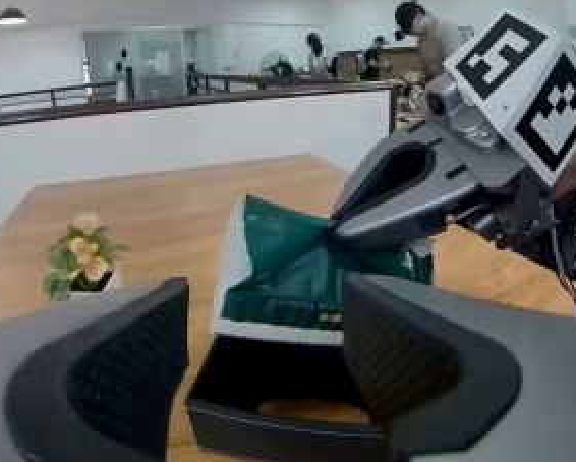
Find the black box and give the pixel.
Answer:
[263, 424]

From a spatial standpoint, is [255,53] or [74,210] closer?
[74,210]

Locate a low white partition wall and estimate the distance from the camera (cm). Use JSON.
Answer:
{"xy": [121, 149], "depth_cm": 90.9}

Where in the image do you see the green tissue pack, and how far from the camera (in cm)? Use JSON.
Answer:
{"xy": [294, 259], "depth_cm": 21.0}

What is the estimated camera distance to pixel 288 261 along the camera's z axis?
208mm

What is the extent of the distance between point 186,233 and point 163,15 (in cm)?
596.4

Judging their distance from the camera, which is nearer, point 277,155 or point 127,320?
point 127,320

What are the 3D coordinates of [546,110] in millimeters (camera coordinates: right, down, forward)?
(135, -50, 127)

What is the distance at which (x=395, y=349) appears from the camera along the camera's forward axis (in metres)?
0.080

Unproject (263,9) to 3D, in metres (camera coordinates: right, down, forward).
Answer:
(-0.405, -4.024, 4.621)

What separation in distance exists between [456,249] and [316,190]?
407 millimetres

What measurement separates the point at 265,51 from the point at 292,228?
581.6 cm

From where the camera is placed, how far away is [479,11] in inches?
128.83

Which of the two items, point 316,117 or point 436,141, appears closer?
point 436,141

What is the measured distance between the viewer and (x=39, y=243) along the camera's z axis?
57.5 cm

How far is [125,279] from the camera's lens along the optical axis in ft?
1.685

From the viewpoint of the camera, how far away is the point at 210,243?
630mm

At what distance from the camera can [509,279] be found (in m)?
0.495

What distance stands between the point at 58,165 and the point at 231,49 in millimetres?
5034

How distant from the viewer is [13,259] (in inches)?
20.20
